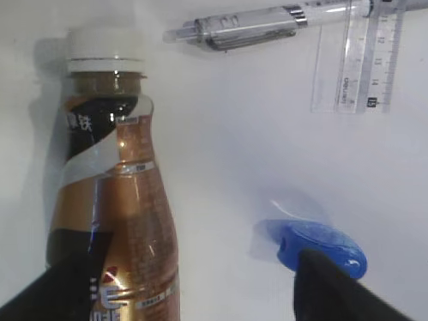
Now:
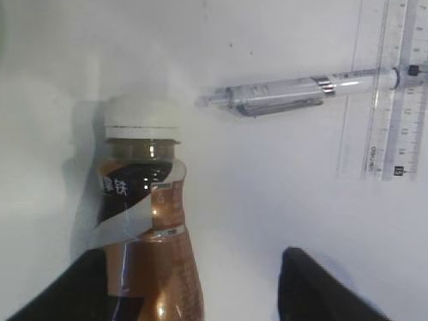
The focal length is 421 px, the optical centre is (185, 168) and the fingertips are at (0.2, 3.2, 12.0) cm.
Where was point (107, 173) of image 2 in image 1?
[71, 109]
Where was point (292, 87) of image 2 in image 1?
[262, 17]
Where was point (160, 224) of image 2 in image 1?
[128, 159]
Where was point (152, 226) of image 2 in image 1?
[119, 161]
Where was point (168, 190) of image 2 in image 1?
[134, 124]
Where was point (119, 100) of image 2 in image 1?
[79, 31]
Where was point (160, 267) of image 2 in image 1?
[130, 202]
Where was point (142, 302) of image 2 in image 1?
[112, 236]
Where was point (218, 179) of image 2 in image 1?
[188, 118]
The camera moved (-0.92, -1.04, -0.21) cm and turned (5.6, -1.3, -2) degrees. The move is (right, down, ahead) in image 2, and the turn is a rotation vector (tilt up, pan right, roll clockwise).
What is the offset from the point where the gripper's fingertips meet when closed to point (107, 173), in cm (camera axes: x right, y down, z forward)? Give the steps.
Same point in image 1: (71, 109)
Lens distortion: small
With the camera's turn undone = (71, 109) rotated by (-5.6, 1.3, 2) degrees = (84, 147)
Shift in y = 147 - 173 = -26 px
Pixels from centre = 147 - 168 = -21 px
Depth = (focal length * move down - pixels from centre * move ahead) / shift = (421 * (-1.04) - (-21) * (-0.21)) / (-26) = (-437.84 - 4.41) / (-26) = -442.25 / (-26) = 17.0 cm
Right of the camera = (x - centre x) * depth / focal length = (107 - 185) * 17.0 / 421 = -3.1 cm
Down from the camera = (y - centre y) * depth / focal length = (173 - 168) * 17.0 / 421 = 0.2 cm
Offset = (right, down, depth) - fingertips = (-3.1, 0.2, 17.0) - (0.2, 3.2, 12.0) = (-3.3, -3.0, 5.0) cm
Would closing now pinch that exact spot? no
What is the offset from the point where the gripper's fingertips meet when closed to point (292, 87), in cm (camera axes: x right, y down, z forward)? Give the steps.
Same point in image 1: (262, 17)
Lens distortion: small
With the camera's turn undone = (262, 17) rotated by (-5.6, 1.3, 2) degrees = (274, 64)
Shift in y = 64 - 87 = -23 px
Pixels from centre = 64 - 168 = -104 px
Depth = (focal length * move down - pixels from centre * move ahead) / shift = (421 * (-1.04) - (-104) * (-0.21)) / (-23) = (-437.84 - 21.84) / (-23) = -459.68 / (-23) = 20.0 cm
Right of the camera = (x - centre x) * depth / focal length = (292 - 185) * 20.0 / 421 = 5.1 cm
Down from the camera = (y - centre y) * depth / focal length = (87 - 168) * 20.0 / 421 = -3.8 cm
Offset = (right, down, depth) - fingertips = (5.1, -3.8, 20.0) - (0.2, 3.2, 12.0) = (4.9, -7.0, 8.0) cm
Would closing now pinch that exact spot? no
